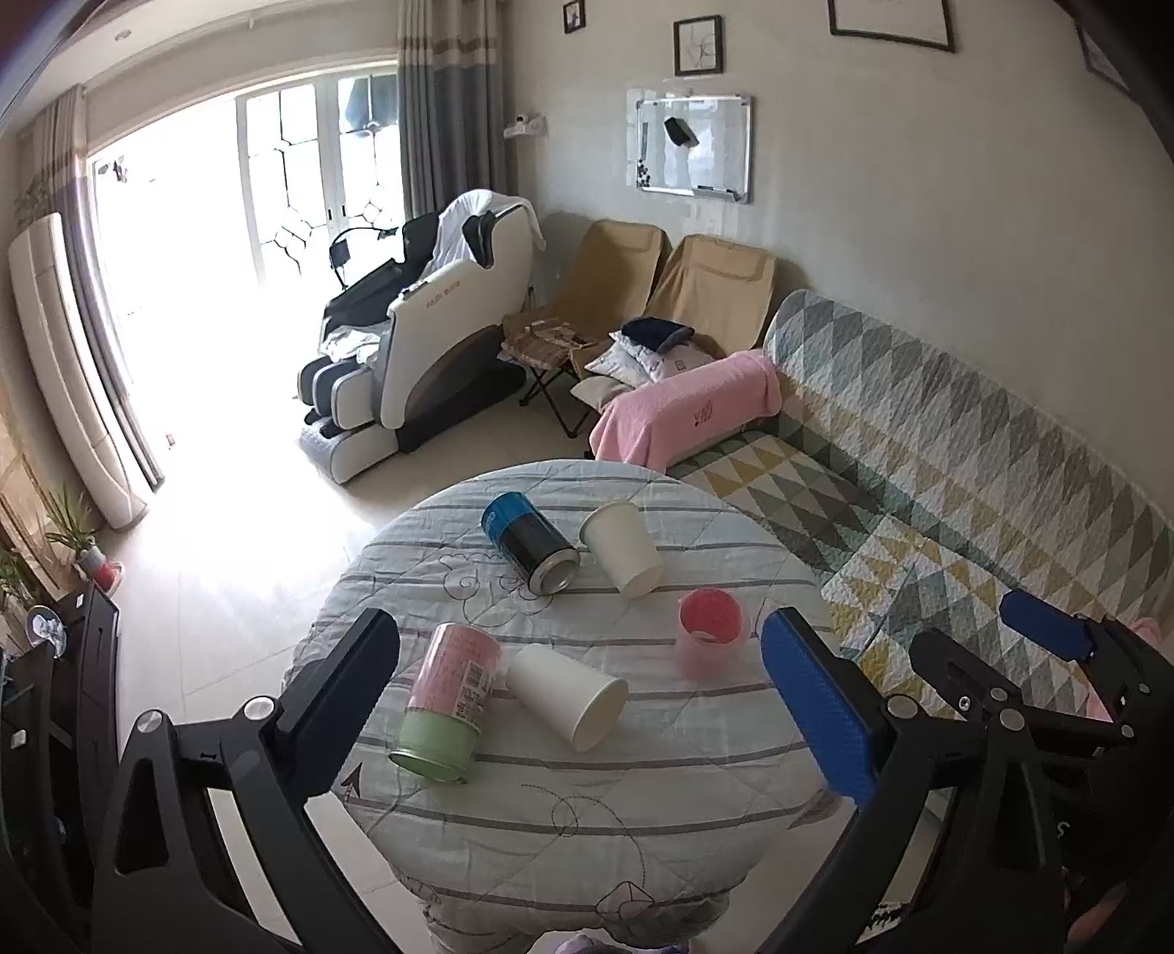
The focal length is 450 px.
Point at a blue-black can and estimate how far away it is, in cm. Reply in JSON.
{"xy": [530, 541], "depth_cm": 46.2}
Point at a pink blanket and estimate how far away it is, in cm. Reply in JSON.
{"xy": [690, 419], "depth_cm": 114.5}
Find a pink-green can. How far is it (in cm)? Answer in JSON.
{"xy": [448, 703], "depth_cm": 31.7}
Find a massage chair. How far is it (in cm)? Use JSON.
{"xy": [434, 331], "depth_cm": 172.0}
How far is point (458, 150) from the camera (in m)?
2.038
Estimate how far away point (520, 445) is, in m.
2.004
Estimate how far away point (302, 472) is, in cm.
188.4
